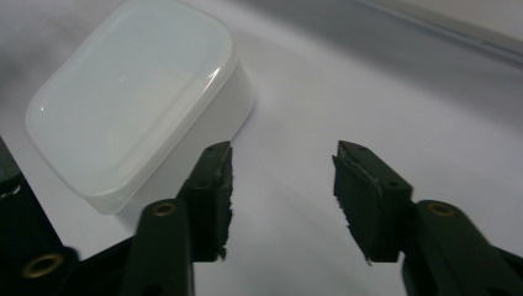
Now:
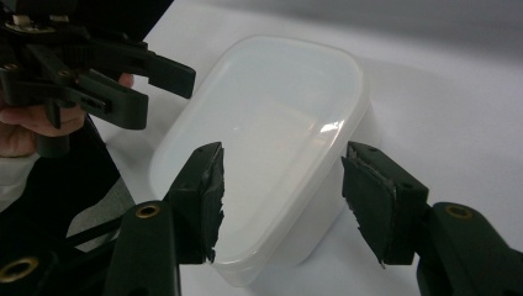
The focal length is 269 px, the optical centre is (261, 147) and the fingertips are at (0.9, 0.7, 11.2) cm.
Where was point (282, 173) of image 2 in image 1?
[157, 118]
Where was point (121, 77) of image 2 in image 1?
out of view
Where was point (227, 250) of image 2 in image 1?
[99, 182]
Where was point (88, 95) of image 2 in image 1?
out of view
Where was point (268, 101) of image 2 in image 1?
[153, 57]
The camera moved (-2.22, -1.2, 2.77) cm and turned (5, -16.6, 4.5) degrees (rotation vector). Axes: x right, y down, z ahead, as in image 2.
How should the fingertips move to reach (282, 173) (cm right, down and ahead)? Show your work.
In image 1: (157, 118)
Lens distortion: small
Corrected for the turn = (157, 118) rotated by (-5, 16.6, -4.5) degrees = (239, 148)
Parallax in x = 239 - 282 = -43 px
Pixels from centre = 239 - 261 = -22 px
Depth = (focal length × move right - pixels from centre × move ahead) / parallax = (269 × (-2.22) - (-22) × 2.77) / (-43) = (-597.18 - (-60.94)) / (-43) = -536.24 / (-43) = 12.5 cm
Right of the camera = (x - centre x) × depth / focal length = (282 - 261) × 12.5 / 269 = 1.0 cm
Down from the camera = (y - centre y) × depth / focal length = (173 - 147) × 12.5 / 269 = 1.2 cm
From the fingertips = (right, down, depth) - fingertips = (1.0, 1.2, 12.5) - (0.9, 0.7, 11.2) = (0.1, 0.5, 1.3) cm
Between the fingers? maybe
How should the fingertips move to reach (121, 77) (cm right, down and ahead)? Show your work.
In image 1: out of view, so can't triangulate
Depth by eye ≈ 21.7 cm
Right of the camera = (x - centre x) × depth / focal length = (121 - 261) × 21.7 / 269 = -11.3 cm
Down from the camera = (y - centre y) × depth / focal length = (77 - 147) × 21.7 / 269 = -5.6 cm
From the fingertips = (right, down, depth) - fingertips = (-11.3, -5.6, 21.7) - (0.9, 0.7, 11.2) = (-12.2, -6.3, 10.5) cm
Between the fingers? no
